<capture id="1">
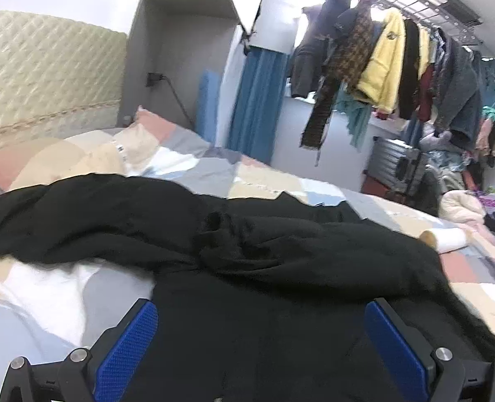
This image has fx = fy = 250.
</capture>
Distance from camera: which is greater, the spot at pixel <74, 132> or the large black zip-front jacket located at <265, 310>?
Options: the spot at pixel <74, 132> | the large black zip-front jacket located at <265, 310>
the spot at pixel <74, 132>
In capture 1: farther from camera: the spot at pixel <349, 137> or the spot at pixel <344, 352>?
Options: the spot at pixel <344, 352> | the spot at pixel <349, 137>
the spot at pixel <349, 137>
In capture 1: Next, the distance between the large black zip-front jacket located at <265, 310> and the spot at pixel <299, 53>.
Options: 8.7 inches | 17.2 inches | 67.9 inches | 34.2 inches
67.9 inches
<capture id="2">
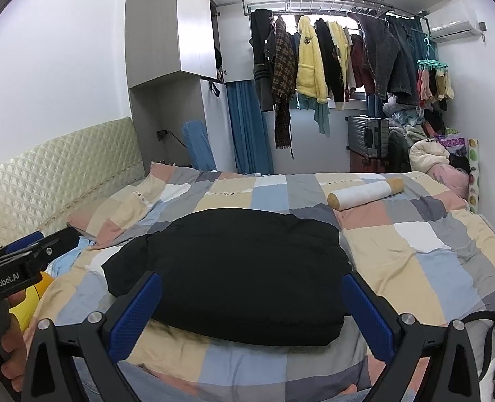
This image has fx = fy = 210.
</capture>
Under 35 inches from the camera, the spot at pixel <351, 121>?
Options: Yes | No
No
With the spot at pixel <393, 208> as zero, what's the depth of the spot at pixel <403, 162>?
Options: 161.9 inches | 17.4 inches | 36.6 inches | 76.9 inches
36.6 inches
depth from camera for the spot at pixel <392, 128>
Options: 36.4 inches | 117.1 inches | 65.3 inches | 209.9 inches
65.3 inches
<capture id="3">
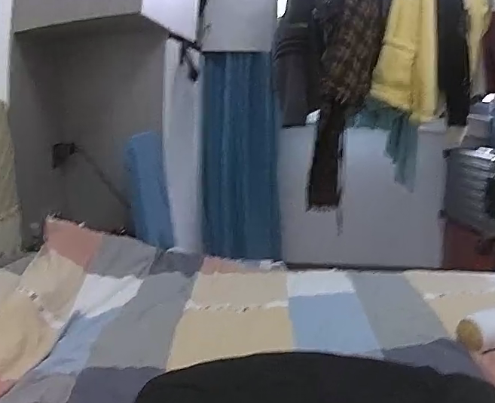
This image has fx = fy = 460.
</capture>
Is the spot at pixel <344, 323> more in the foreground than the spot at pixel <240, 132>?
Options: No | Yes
Yes
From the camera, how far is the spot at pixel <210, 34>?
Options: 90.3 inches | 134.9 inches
90.3 inches
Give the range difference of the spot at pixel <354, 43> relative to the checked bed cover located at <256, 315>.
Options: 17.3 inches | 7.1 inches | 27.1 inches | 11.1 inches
17.3 inches
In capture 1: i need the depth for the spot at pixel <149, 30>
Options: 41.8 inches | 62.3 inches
41.8 inches
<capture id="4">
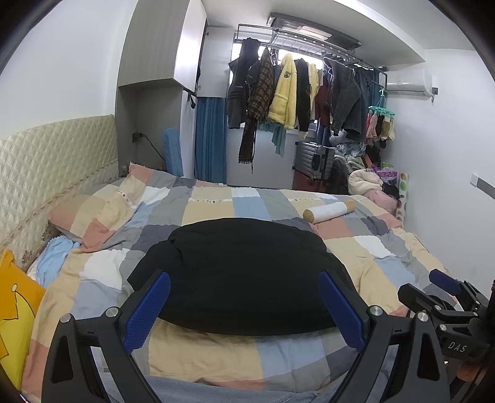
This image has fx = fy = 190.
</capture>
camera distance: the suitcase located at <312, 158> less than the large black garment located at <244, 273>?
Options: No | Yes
No
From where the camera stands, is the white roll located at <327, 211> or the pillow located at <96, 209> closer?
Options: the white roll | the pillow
the pillow
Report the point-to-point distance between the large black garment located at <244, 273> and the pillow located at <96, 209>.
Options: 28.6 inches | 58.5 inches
28.6 inches
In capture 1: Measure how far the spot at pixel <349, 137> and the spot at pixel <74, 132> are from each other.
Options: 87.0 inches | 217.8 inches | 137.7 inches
87.0 inches
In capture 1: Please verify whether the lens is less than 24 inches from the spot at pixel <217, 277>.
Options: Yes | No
Yes
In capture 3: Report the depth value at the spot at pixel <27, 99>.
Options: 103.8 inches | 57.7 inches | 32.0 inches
57.7 inches
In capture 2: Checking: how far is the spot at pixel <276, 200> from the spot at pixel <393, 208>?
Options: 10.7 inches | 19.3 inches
19.3 inches
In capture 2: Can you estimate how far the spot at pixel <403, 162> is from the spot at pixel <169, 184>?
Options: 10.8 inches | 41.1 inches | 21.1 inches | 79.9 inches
79.9 inches
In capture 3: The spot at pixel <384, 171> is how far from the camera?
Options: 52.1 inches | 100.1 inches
100.1 inches
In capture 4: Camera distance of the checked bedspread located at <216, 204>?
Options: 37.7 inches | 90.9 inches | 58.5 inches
37.7 inches
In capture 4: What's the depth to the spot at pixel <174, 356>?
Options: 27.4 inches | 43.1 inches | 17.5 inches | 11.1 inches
11.1 inches
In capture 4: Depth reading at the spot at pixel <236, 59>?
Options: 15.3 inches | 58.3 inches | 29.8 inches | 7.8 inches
58.3 inches
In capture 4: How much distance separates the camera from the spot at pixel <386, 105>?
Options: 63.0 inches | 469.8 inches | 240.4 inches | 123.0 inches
63.0 inches
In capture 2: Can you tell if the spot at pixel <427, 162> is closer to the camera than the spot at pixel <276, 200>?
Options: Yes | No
No
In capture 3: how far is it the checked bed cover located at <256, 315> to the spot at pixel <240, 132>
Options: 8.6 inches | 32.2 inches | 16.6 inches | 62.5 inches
62.5 inches
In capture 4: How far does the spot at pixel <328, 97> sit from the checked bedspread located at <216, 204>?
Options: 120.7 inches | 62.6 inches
62.6 inches
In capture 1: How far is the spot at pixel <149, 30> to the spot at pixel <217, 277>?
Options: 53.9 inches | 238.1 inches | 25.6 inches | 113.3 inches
53.9 inches
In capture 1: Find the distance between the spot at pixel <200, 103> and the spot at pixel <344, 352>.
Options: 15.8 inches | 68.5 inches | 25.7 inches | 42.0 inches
42.0 inches
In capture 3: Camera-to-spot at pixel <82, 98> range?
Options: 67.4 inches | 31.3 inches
67.4 inches
